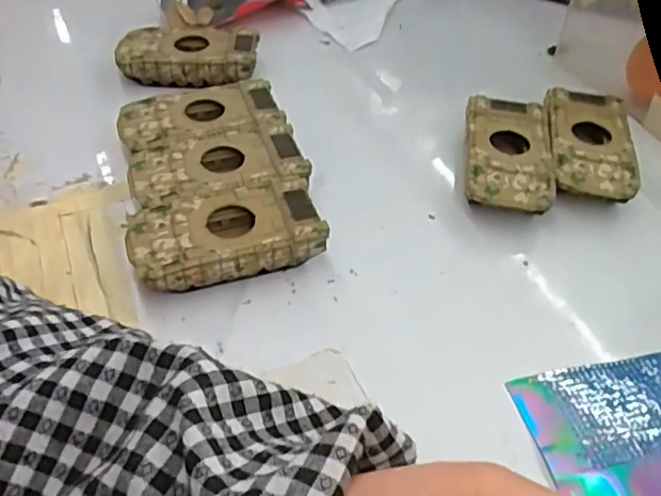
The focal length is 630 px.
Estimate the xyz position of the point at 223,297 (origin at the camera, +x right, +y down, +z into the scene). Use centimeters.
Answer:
(-5.5, 2.5, 32.1)

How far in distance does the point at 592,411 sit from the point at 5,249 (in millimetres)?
308

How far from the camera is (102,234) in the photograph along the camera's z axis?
34.5cm

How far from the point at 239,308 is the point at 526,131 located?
0.21 metres

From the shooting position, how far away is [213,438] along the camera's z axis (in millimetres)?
163

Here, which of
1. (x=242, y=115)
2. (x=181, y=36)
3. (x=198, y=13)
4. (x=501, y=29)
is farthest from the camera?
(x=501, y=29)

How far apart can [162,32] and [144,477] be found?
0.37 metres

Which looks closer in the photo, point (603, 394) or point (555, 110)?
point (603, 394)

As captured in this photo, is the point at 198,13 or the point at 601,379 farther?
the point at 198,13

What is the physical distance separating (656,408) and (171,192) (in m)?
0.26

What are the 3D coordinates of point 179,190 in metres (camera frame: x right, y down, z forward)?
(-0.081, -0.031, 0.338)

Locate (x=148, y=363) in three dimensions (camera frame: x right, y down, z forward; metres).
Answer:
(-0.055, 0.035, 0.191)

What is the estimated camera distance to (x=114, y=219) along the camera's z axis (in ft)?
1.16

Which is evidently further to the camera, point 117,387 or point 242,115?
point 242,115

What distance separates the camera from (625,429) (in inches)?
10.84

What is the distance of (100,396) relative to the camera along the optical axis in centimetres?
18.7

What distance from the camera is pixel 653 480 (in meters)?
0.26

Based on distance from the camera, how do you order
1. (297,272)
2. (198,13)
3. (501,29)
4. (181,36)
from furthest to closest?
(501,29) > (198,13) > (181,36) > (297,272)

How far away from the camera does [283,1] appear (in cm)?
50.9

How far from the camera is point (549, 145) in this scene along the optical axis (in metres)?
0.38

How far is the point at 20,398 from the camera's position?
0.18m

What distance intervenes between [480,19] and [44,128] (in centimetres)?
37.5

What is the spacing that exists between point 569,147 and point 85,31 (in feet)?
1.72
